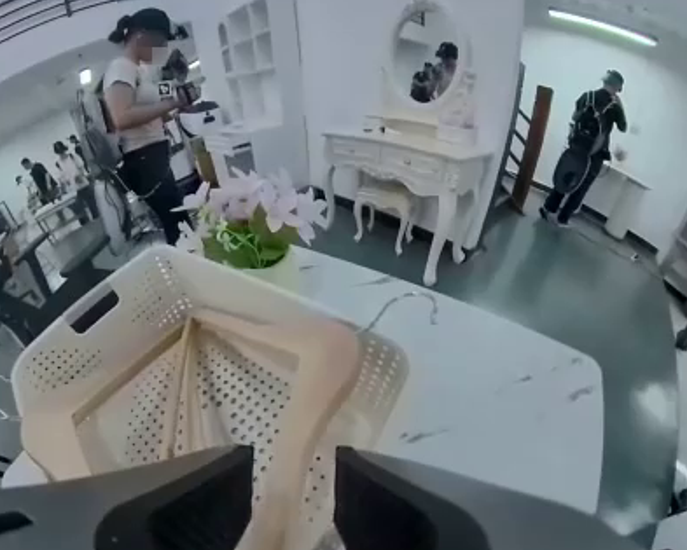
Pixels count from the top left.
| measured depth of the basket located at x=72, y=386 | 0.204 m. |
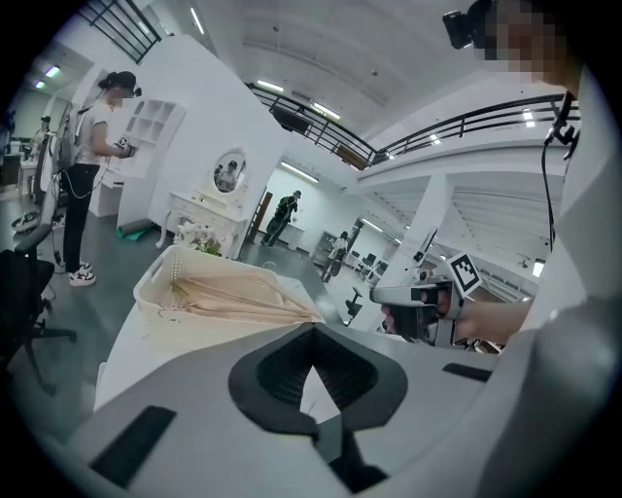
| measured depth of the point at x=273, y=185 | 3.876 m. |
